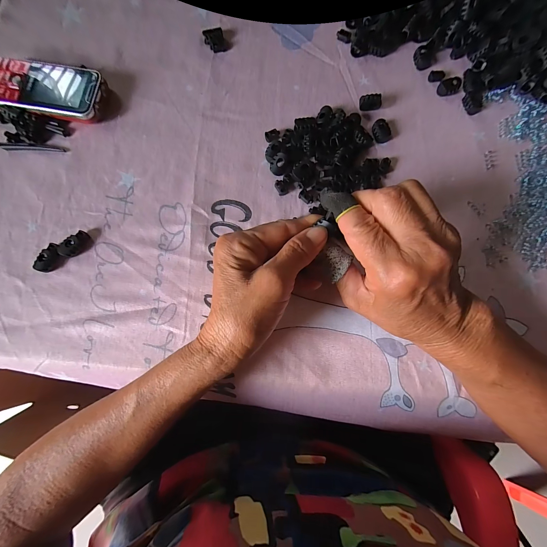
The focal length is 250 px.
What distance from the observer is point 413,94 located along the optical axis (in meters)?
0.278

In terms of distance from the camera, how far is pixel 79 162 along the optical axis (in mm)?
267

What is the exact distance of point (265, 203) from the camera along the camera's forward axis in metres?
0.260

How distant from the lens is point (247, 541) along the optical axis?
6.09 inches

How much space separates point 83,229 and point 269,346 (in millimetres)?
216

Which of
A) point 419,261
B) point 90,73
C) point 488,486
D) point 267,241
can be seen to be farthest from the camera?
point 90,73

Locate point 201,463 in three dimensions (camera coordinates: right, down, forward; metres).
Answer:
(-0.069, 0.184, 0.242)

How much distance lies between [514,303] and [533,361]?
7.8 cm

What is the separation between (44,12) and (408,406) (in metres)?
0.575

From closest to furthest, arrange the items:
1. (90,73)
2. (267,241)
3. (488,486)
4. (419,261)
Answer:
1. (419,261)
2. (267,241)
3. (488,486)
4. (90,73)

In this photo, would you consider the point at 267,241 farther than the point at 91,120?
No

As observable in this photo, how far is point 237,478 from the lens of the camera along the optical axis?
217 millimetres

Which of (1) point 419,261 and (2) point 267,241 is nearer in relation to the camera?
(1) point 419,261

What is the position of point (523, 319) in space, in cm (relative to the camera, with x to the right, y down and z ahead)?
(23.8, 4.5, 23.9)

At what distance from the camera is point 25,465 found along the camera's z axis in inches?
6.60

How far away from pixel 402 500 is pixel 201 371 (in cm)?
18.9

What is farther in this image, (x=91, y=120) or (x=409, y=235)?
(x=91, y=120)

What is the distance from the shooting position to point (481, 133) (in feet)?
0.883

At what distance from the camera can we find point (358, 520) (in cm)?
17.0

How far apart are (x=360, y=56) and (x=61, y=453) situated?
45.2 centimetres

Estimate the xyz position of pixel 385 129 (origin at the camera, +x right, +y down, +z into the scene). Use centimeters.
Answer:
(11.6, -14.8, 26.4)

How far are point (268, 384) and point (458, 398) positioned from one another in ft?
0.569

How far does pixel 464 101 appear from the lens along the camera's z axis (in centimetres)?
27.2
